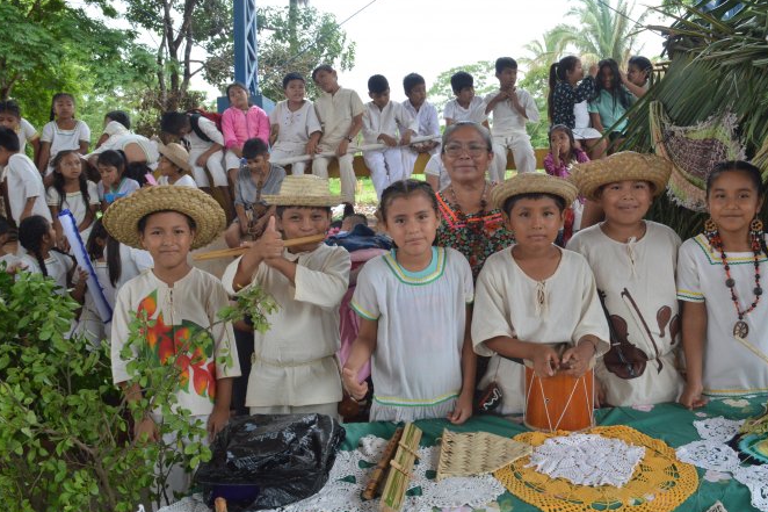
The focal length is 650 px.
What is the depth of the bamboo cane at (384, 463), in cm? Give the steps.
Edges: (399, 426), (367, 500)
Physical size: about 23.5 cm
Size in pixels = sqrt((399 - 367)^2 + (500 - 426)^2) = 81 px
Depth = focal length * physical size / size in pixels = 650 * 23.5 / 81 = 188.6 cm
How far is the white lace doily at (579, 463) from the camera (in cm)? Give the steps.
Edges: (533, 448), (634, 471)
Physical size: about 30.8 cm
Size in pixels = sqrt((634 - 533)^2 + (471 - 448)^2) = 104 px
Depth = focal length * physical size / size in pixels = 650 * 30.8 / 104 = 192.5 cm
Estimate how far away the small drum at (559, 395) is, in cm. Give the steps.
Edges: (525, 399), (594, 399)
Physical size: about 22.9 cm
Size in pixels = 594 - 525 = 69 px
Depth = focal length * physical size / size in pixels = 650 * 22.9 / 69 = 215.7 cm
